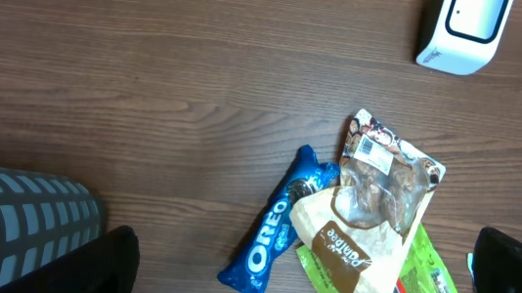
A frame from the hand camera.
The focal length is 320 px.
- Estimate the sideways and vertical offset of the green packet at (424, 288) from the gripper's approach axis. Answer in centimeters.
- right 16 centimeters and down 28 centimeters
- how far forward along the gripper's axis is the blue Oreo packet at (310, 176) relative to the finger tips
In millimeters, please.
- 255 millimeters
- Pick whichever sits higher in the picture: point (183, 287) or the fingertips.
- the fingertips
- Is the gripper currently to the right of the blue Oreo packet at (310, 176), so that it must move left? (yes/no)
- no
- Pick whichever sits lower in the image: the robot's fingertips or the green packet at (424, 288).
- the green packet at (424, 288)
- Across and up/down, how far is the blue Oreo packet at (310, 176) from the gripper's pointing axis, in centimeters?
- right 1 centimeter / down 15 centimeters
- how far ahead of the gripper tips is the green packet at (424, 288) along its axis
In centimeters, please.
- 20 centimeters
